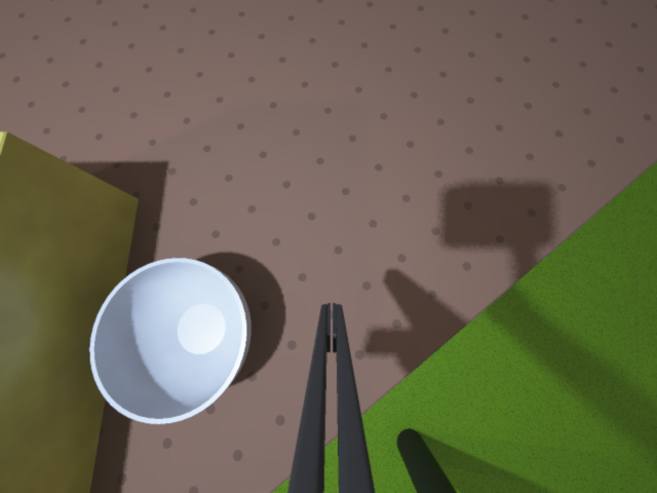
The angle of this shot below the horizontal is 78°.
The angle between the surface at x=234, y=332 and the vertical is 55°.
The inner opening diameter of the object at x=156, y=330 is 10.0 centimeters.
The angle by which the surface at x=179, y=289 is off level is 40°.
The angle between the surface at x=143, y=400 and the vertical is 13°.
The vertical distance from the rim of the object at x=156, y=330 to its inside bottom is 4.3 centimeters.
